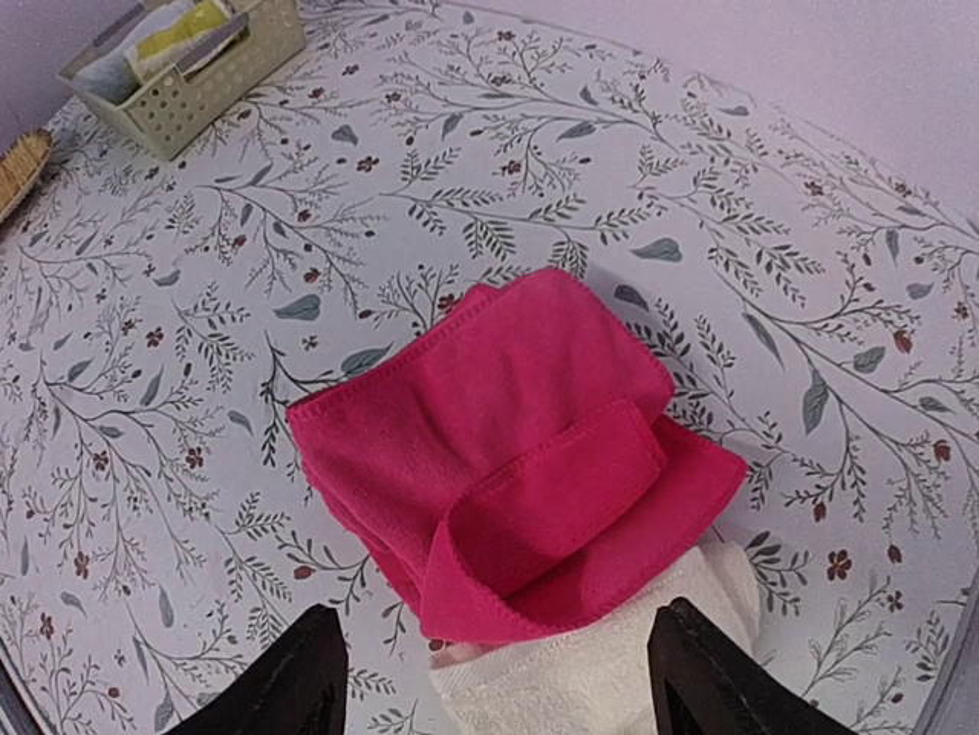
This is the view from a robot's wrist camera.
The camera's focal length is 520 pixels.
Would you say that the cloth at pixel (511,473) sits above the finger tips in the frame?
yes
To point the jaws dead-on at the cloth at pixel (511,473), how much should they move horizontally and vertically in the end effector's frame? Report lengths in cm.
right by 0.8 centimeters, down by 4.8 centimeters
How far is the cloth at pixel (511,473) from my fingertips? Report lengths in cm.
12.6 centimeters
